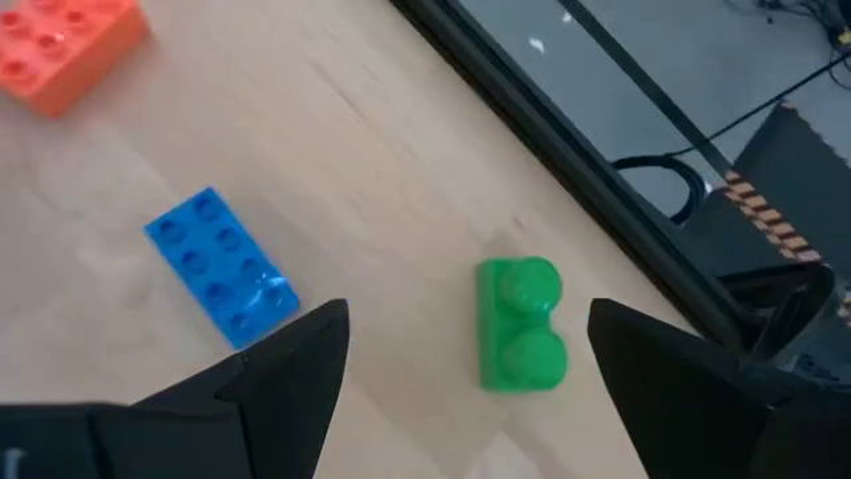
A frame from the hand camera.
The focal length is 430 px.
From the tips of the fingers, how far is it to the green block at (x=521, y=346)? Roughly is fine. Roughly 9 centimeters.
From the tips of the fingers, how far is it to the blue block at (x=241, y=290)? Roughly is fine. Roughly 11 centimeters.
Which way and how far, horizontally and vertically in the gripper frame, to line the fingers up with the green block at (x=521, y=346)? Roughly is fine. Right by 3 centimeters / down by 5 centimeters.
